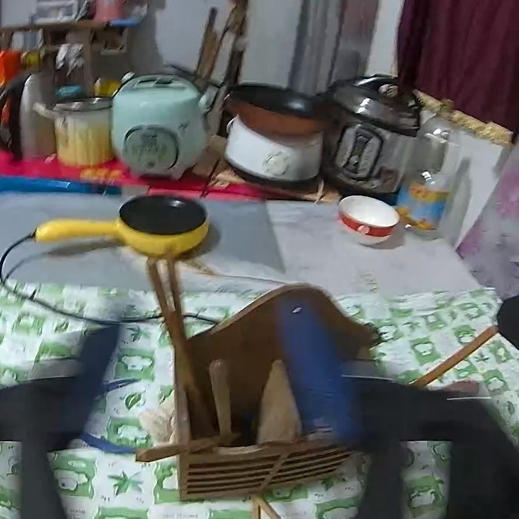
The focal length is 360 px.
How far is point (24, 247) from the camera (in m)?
0.54
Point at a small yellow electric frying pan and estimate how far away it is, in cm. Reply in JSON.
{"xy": [165, 226], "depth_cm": 57.1}
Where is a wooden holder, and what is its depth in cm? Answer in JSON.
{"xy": [252, 400], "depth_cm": 24.7}
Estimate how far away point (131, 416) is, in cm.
30.6
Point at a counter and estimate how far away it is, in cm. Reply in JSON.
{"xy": [246, 230], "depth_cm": 66.8}
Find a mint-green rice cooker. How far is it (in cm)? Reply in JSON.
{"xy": [155, 124], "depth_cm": 70.8}
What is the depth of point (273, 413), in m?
0.21
